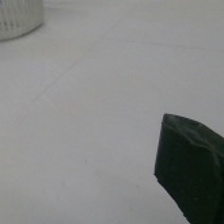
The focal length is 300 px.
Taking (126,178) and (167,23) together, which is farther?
(167,23)

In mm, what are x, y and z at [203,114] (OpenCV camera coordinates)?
(63, 2, 231)

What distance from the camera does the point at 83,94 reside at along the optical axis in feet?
0.84

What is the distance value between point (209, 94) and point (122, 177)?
10.6cm

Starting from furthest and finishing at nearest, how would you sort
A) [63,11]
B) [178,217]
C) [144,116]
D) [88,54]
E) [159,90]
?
[63,11] > [88,54] > [159,90] > [144,116] > [178,217]

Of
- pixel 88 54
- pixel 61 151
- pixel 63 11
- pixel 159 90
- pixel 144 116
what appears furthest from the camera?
pixel 63 11

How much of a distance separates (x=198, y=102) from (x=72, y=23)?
210 mm

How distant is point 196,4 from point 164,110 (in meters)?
0.22

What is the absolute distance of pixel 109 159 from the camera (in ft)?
0.65

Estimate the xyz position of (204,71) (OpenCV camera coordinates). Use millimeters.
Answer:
(75, -34, 275)

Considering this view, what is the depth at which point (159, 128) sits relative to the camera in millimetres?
220

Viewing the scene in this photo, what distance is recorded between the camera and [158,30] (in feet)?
1.13

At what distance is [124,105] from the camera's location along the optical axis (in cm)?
24.2

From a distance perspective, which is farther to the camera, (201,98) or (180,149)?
(201,98)

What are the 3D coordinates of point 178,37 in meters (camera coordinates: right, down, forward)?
(0.065, -0.076, 0.329)

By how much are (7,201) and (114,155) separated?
76mm

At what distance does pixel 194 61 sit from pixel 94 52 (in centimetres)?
9.6

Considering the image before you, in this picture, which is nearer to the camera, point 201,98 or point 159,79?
point 201,98

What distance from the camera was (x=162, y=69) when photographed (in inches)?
11.02

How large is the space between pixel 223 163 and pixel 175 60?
22.1cm

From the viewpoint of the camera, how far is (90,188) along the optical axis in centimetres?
17.9

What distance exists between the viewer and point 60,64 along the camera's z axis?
29.9 centimetres

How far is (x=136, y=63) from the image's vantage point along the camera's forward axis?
291 millimetres
